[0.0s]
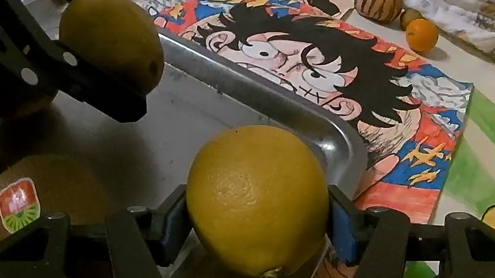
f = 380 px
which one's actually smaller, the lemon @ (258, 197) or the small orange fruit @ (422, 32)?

The small orange fruit

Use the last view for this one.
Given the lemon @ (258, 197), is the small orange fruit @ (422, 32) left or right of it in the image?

Right

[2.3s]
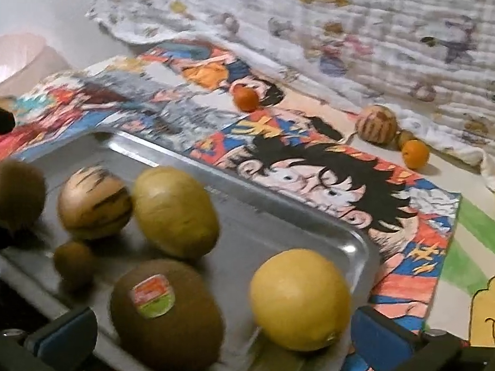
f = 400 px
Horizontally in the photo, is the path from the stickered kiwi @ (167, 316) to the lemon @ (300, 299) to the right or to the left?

Right

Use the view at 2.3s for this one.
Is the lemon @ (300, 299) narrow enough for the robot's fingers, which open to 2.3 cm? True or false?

False

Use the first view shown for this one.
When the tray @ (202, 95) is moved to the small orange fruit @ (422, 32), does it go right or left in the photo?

Right

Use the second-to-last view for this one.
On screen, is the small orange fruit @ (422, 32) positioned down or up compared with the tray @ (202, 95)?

Up

